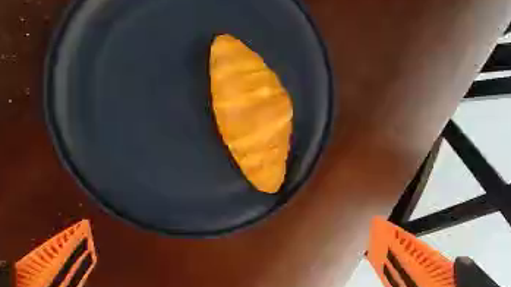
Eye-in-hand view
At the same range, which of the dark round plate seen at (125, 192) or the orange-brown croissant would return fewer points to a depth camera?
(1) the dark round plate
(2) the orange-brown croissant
(2) the orange-brown croissant
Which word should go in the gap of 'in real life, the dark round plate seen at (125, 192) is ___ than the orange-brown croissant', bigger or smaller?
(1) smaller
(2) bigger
(2) bigger
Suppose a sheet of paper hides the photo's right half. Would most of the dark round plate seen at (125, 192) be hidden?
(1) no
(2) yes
(1) no
